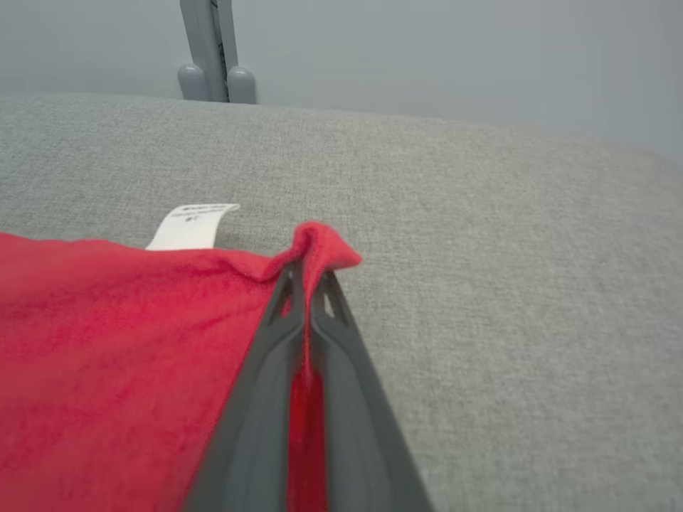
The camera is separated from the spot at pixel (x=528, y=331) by 6 inches.
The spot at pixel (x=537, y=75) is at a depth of 18 inches.
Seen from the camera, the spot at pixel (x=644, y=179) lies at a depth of 9 inches.
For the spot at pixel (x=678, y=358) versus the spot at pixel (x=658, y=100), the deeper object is the spot at pixel (x=658, y=100).
